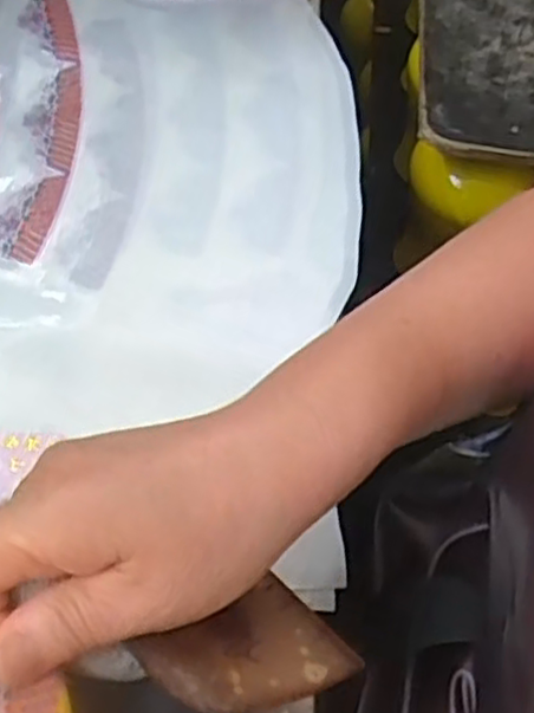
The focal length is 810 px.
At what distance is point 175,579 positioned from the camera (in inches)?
9.82

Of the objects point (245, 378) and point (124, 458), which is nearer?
point (124, 458)

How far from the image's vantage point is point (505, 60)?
658 mm

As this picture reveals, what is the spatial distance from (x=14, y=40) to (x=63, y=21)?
0.03 metres

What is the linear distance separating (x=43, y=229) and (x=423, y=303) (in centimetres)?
23.3

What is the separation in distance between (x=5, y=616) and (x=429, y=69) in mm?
537

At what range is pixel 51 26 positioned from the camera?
1.645ft

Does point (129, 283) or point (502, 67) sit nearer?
point (129, 283)

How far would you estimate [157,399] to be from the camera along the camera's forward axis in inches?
15.61

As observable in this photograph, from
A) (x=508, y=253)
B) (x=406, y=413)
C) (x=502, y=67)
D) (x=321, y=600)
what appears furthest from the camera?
(x=502, y=67)

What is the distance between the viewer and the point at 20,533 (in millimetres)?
243

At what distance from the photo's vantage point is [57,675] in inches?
10.01

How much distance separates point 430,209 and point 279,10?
229 mm

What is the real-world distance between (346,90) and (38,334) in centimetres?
25.5

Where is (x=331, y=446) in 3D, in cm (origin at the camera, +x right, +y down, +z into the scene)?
(2.0, 2.9, 26.6)

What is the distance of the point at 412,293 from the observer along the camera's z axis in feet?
1.04

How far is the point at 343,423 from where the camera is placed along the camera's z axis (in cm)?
27.0

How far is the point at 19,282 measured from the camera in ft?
1.40

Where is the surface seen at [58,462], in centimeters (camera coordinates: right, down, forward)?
(-6.7, 3.4, 25.6)

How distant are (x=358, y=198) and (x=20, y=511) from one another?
0.994 feet

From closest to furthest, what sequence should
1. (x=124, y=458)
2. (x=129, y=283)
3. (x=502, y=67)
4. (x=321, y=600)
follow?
(x=124, y=458) < (x=321, y=600) < (x=129, y=283) < (x=502, y=67)

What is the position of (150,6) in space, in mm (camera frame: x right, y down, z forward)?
(-79, -237, 531)

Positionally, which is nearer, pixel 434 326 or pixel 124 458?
pixel 124 458
